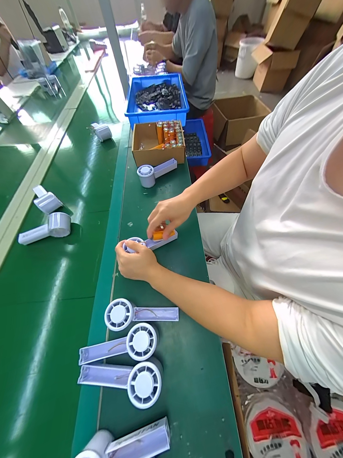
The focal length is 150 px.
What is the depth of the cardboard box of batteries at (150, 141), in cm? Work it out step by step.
Opposite edges: (131, 146), (185, 146)
True size ≈ 22.0 cm
Size in pixels = 185 − 131 = 54 px
Distance from the camera = focal length × true size / size in pixels = 150 × 22.0 / 54 = 61.1 cm
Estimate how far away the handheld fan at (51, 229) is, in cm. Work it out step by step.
Opposite edges: (19, 234), (71, 223)
True size ≈ 16.0 cm
Size in pixels = √((71 − 19)² + (234 − 223)²) = 53 px
Distance from the camera = focal length × true size / size in pixels = 150 × 16.0 / 53 = 45.3 cm
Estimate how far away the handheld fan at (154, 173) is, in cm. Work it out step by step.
Opposite edges: (137, 174), (177, 165)
True size ≈ 14.9 cm
Size in pixels = √((177 − 137)² + (174 − 165)²) = 41 px
Distance from the camera = focal length × true size / size in pixels = 150 × 14.9 / 41 = 54.5 cm
